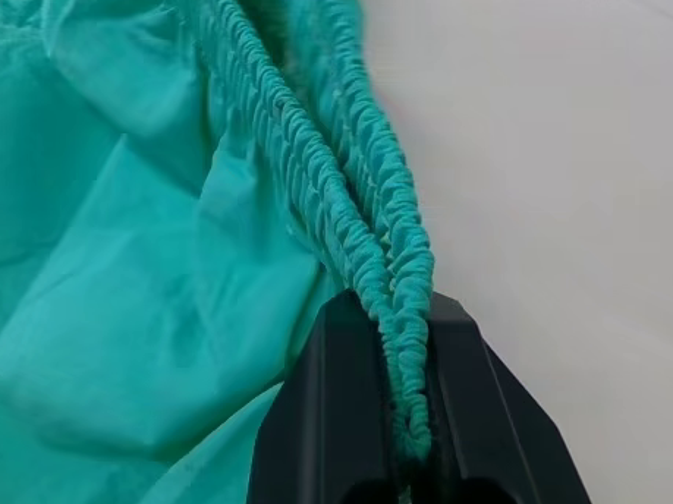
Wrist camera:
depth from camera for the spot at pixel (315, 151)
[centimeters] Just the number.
9.8
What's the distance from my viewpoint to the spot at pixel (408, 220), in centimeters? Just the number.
8.3
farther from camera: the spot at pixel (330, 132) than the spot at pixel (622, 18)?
No.
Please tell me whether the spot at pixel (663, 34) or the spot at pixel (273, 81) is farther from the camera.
spot at pixel (663, 34)
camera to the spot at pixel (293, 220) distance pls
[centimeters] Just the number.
11.1
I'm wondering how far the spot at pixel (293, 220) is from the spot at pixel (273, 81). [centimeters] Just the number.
2.7
